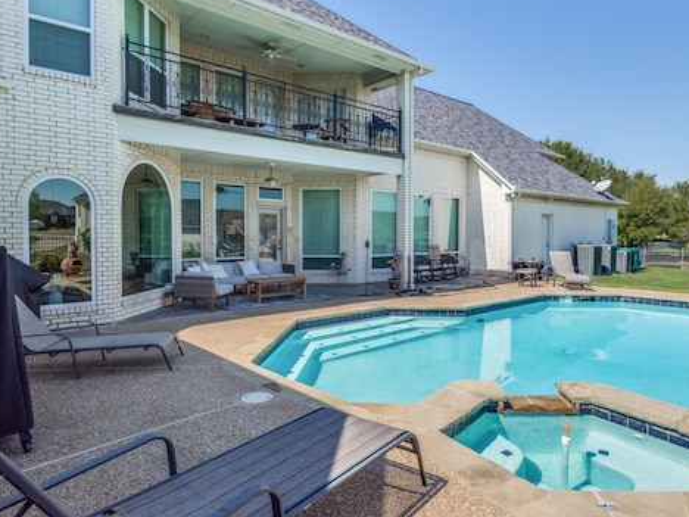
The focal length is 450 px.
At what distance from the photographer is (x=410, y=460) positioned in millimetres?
3726

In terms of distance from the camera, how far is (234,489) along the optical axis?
255cm

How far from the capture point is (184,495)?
2.52 m

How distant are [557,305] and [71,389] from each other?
40.1ft

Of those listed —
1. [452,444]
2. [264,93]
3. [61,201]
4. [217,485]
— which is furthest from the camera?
[264,93]

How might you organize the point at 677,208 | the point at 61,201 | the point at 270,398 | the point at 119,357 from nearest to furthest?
the point at 270,398
the point at 119,357
the point at 61,201
the point at 677,208

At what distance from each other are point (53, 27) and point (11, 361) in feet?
21.9

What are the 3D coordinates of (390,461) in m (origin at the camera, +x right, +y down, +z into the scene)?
(0.39, 1.67, 3.71)

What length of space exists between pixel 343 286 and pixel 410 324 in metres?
4.30

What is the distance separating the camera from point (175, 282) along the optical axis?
10.6 meters

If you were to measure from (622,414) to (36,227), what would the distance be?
30.6 ft

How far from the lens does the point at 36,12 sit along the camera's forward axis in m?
7.74

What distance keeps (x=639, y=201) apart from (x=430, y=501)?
3454 cm

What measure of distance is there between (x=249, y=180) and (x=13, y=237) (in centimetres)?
666

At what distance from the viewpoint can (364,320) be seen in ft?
34.1

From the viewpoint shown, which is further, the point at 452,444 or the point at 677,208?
the point at 677,208

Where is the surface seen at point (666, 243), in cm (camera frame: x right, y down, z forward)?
(2266, -105, 2973)

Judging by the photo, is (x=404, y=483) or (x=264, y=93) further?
(x=264, y=93)

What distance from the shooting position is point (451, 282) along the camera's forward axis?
15.6 metres

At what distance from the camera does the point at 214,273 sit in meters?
11.1

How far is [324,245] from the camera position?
14.9 meters

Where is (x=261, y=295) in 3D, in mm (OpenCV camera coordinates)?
(-2090, 923, 11602)

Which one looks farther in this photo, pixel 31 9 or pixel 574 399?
pixel 31 9
